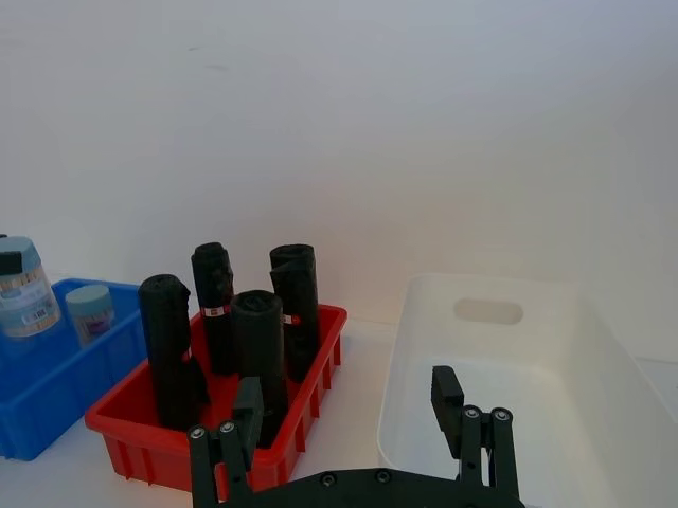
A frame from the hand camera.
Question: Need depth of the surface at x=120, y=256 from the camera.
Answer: Approx. 71.8 centimetres.

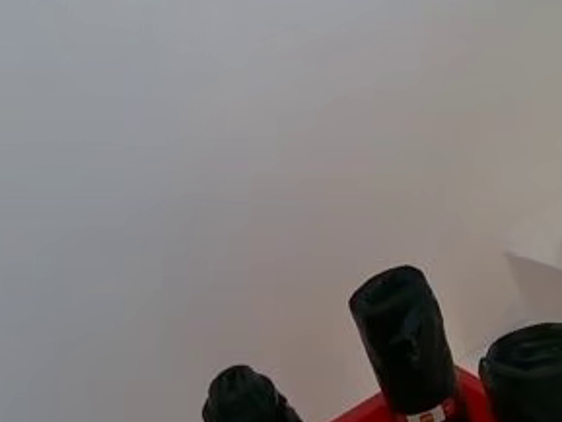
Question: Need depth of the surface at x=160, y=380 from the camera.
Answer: Approx. 53.0 centimetres.

